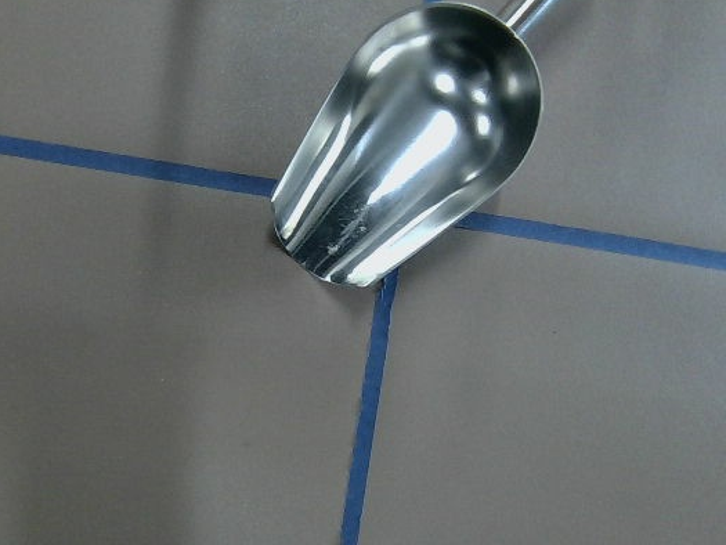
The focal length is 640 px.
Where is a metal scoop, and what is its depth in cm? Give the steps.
Position in the image: (416, 139)
Opposite edges: (344, 70), (513, 171)
Apparent size = √((513 - 344)² + (171 - 70)²) = 197 px
Physical size ≈ 9.6 cm
Depth = focal length × physical size / apparent size = 640 × 9.6 / 197 = 31.2 cm
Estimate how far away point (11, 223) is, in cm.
33.9
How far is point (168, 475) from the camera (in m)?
0.34
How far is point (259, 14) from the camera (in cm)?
34.4
